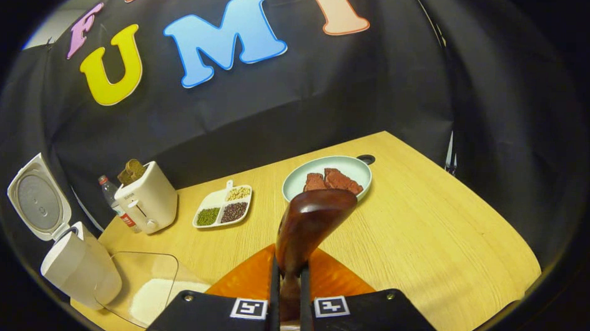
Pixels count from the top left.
Looking through the camera, the tabletop located at [417, 231] is about 26.2 cm away.
Straight-line distance, the tabletop located at [417, 231] to the spot at [240, 105]: 59.9 cm.
The camera is separated from the spot at [424, 136] by 61.4 cm.
The scene depth at the spot at [365, 153] is 53.2 cm.
The spot at [283, 172] has a depth from the camera of 58.4 cm.
